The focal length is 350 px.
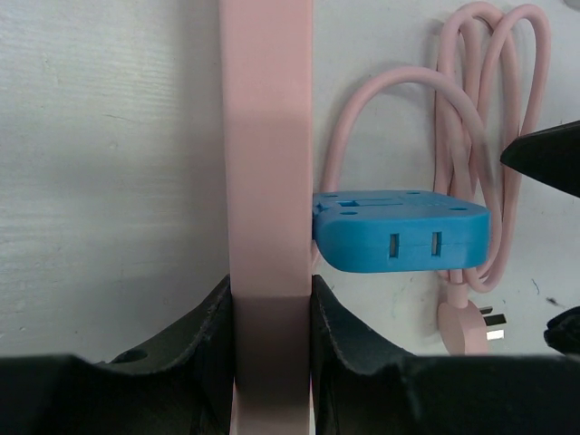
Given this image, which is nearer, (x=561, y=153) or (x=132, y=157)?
(x=132, y=157)

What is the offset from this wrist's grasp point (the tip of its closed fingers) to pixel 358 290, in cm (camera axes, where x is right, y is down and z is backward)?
(4.3, 1.5, -5.0)

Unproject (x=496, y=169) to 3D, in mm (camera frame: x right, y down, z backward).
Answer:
(132, -33, -231)

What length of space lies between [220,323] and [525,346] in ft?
1.07

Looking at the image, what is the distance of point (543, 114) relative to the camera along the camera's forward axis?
24.7cm

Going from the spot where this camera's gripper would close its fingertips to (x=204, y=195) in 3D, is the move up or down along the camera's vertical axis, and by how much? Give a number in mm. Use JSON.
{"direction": "up", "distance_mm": 35}

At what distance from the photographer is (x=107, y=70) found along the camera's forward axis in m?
0.12

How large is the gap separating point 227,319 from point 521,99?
9.38 inches

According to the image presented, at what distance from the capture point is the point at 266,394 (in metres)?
0.12

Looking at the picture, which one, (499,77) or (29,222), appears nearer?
(29,222)

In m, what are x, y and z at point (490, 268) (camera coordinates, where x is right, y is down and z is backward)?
(0.134, 0.033, -0.241)

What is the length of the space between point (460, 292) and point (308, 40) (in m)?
0.18

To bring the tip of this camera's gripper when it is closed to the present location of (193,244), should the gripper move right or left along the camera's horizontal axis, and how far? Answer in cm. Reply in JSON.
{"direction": "left", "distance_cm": 3.5}

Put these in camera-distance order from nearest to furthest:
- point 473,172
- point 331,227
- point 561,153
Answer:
1. point 331,227
2. point 561,153
3. point 473,172

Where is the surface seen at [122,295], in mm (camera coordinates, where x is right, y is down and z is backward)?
(-68, 30, -138)

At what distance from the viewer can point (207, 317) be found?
0.10 metres

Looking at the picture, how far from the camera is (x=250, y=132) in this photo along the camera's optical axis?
105 millimetres

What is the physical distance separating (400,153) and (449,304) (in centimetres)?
10.3

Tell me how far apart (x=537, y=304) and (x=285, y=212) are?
30.4 centimetres

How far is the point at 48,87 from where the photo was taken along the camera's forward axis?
0.368ft

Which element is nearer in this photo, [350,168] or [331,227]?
[331,227]

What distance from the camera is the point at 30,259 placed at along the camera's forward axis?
0.396ft

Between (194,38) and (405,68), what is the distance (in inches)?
3.81

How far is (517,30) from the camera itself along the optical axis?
21.4cm

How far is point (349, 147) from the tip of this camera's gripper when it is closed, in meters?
0.07

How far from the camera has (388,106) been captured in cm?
18.0

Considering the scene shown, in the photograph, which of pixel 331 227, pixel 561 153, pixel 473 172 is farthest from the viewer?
pixel 473 172
